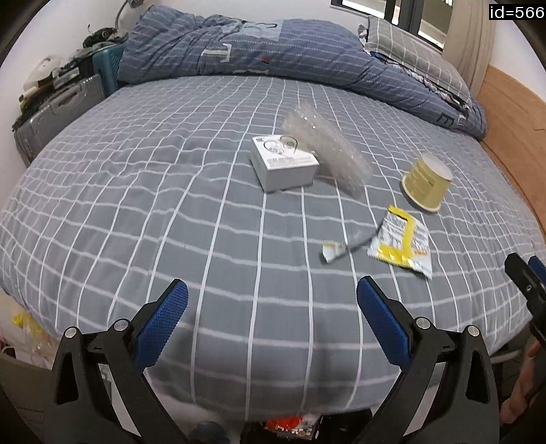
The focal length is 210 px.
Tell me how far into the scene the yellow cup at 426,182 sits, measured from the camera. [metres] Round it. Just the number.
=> 0.25
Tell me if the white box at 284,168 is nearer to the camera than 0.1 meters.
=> nope
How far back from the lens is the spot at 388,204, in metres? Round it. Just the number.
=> 0.27
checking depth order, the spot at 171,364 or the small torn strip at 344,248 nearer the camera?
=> spot at 171,364
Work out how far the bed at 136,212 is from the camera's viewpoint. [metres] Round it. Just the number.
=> 0.22
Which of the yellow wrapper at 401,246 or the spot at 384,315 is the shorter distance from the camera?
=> spot at 384,315
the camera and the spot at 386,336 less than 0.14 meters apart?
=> yep
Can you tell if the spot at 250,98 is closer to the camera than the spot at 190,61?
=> yep
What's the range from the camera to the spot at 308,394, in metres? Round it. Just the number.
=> 0.13
